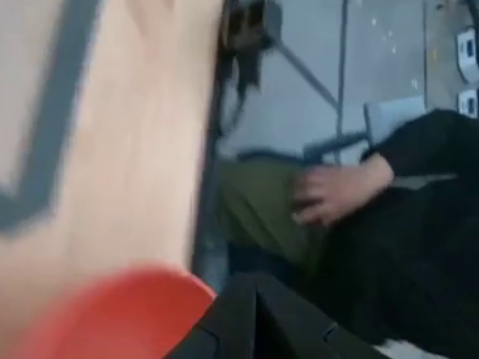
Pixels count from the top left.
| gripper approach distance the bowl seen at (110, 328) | 5.5 inches |
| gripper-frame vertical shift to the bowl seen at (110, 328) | 4.1 inches down |
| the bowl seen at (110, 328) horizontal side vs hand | left |
